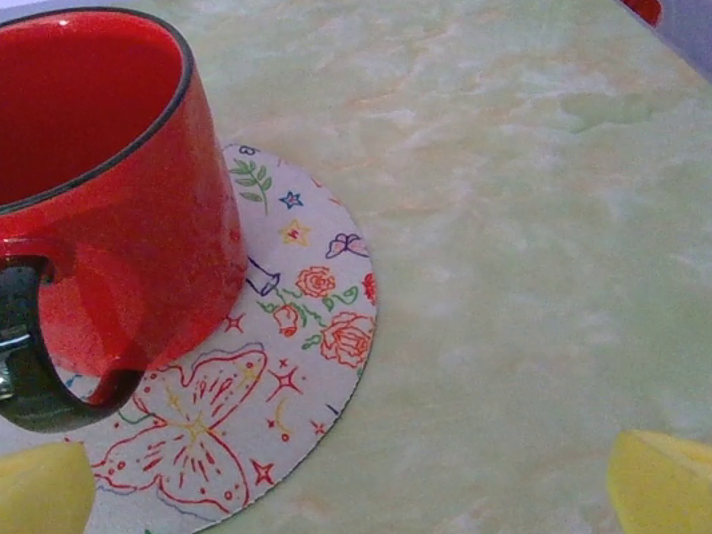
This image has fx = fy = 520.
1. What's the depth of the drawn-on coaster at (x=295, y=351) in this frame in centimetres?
17.7
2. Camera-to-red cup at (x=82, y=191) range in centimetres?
10.8
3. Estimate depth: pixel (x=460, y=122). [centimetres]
24.7
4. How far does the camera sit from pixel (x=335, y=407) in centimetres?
16.5
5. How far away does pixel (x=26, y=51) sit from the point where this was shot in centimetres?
15.4
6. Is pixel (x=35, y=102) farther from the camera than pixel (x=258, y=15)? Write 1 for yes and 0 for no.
0
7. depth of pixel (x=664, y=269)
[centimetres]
19.1
